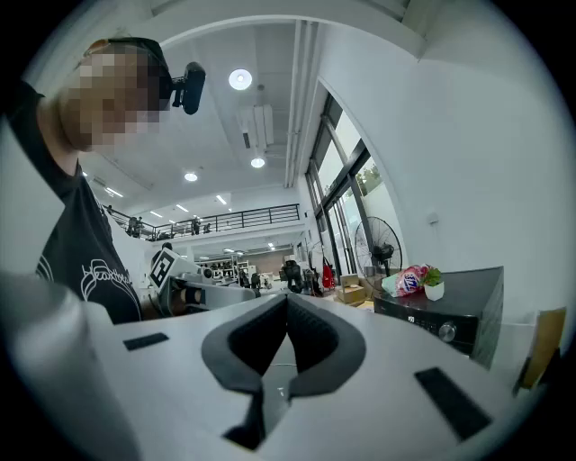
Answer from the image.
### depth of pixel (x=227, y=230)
I'd say 17.2 ft.

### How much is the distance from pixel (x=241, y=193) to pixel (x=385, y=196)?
Looks like 17.8 ft.

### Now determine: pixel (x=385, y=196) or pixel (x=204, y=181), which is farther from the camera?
That's pixel (x=204, y=181).

